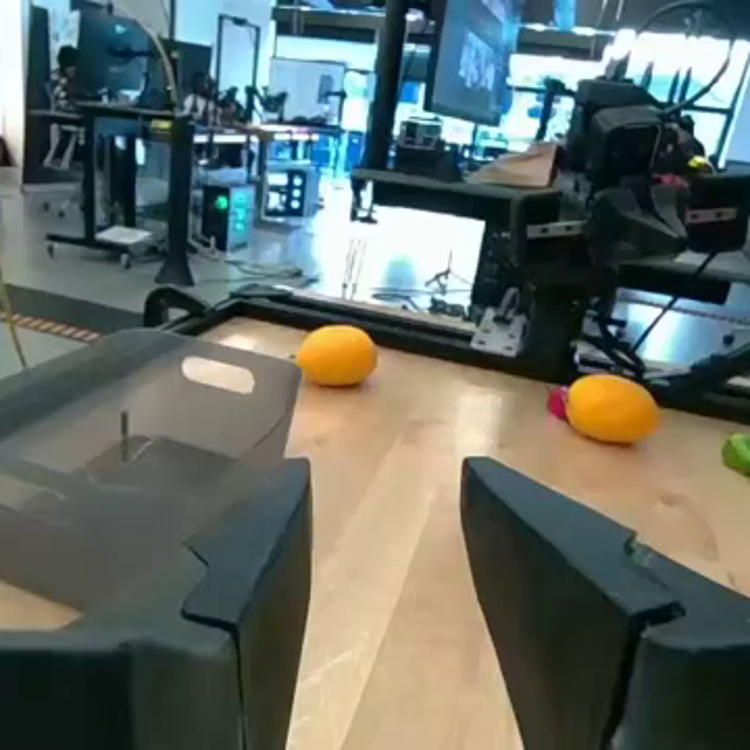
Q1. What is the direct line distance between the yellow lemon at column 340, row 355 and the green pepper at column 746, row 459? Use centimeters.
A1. Around 35.3 cm

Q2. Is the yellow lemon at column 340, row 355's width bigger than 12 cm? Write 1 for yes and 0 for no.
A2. 0

